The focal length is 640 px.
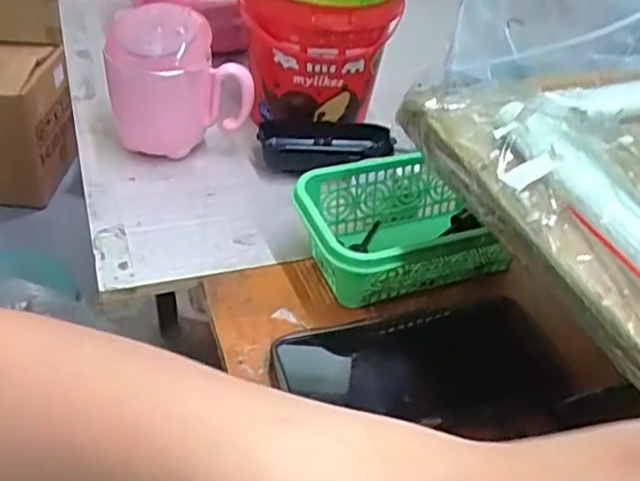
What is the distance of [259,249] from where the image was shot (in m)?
0.446

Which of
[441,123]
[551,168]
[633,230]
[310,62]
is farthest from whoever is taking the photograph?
[310,62]

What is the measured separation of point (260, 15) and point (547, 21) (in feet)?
1.017

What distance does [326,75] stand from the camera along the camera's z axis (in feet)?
1.678

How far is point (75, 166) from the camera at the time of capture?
4.827ft

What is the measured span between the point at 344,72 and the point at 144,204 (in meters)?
0.187

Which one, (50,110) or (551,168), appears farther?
(50,110)

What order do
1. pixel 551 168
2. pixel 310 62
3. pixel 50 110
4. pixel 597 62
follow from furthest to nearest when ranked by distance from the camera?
pixel 50 110
pixel 310 62
pixel 597 62
pixel 551 168

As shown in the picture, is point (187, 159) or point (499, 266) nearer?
point (499, 266)

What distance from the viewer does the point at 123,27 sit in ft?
1.593

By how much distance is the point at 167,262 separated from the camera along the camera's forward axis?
429 mm

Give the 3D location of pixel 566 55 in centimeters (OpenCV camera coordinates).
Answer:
(16.9, -12.7, 44.0)

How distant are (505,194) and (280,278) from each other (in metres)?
0.177

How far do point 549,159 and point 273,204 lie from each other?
0.796 feet

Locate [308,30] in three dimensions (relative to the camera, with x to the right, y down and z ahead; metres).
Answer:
(-0.009, -0.156, 0.477)

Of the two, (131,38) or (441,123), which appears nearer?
(441,123)

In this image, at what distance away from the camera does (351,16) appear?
473mm

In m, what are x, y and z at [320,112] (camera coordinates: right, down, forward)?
(0.000, -0.105, 0.526)

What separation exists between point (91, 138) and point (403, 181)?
0.265 metres

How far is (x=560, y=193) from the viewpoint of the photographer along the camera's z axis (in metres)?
0.287

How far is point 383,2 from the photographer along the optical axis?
49.3 centimetres

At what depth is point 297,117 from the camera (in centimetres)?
53.2

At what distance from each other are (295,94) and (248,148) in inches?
2.29
